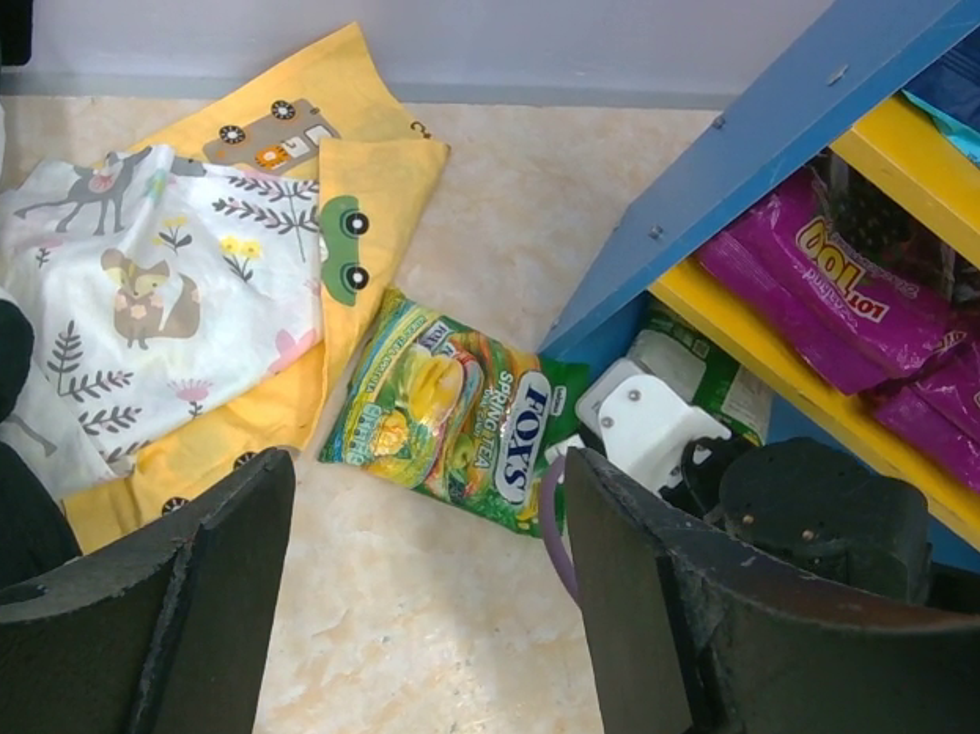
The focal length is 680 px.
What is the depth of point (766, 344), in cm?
40.8
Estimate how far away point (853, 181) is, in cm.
38.9
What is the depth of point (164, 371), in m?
0.408
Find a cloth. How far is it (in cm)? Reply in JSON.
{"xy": [164, 291], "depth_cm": 41.2}
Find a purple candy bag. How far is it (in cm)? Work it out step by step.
Position in the image: (845, 368)
Opposite edges: (707, 243), (867, 387)
Apparent size = sqrt((867 - 707)**2 + (387 - 243)**2) = 215 px
Real size ~ 12.6 cm
Depth = focal length * real size / apparent size = 680 * 12.6 / 215 = 39.9 cm
